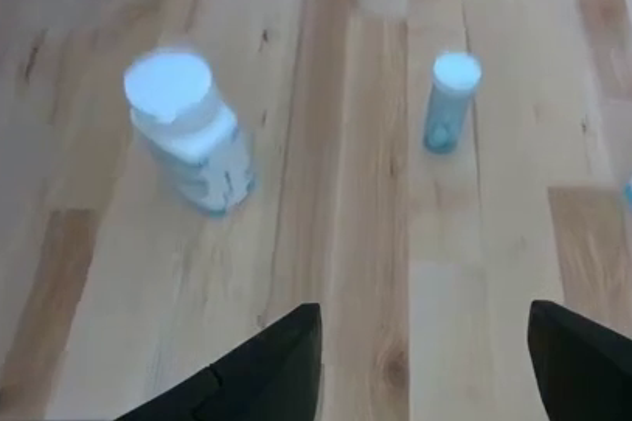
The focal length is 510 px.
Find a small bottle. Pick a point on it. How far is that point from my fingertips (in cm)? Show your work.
Where the fingertips would meet: pixel (425, 326), depth ~ 11.0 cm
Small bottle: pixel (182, 115), depth ~ 22.3 cm
Forward = object depth - fingertip depth = 22.3 - 11.0 = 11.3 cm
Right of the fingertips ~ -9.8 cm
Down from the fingertips ~ -7.4 cm
Straight-line distance = sqrt(forward**2 + right**2 + down**2) = sqrt(11.3**2 + (-9.8)**2 + (-7.4)**2) = 16.7 cm
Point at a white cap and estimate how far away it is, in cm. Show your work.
Pixel: (455, 67)
Opposite edges: (434, 74), (480, 74)
Size in pixels = 480 - 434 = 46 px
Physical size ~ 2.5 cm
Distance = focal length * physical size / size in pixels = 510 * 2.5 / 46 = 27.7 cm
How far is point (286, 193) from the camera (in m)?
0.301
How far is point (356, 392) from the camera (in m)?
0.251
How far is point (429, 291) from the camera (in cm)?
27.8
